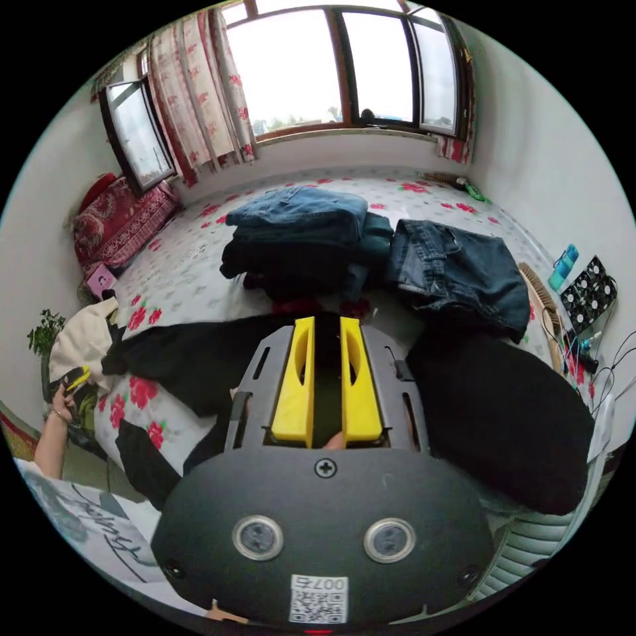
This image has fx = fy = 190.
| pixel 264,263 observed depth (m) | 0.389 |
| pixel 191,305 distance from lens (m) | 0.526 |
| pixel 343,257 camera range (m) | 0.335 |
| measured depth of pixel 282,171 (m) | 1.118 |
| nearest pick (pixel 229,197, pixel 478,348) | pixel 478,348 |
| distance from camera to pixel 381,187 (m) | 0.913 |
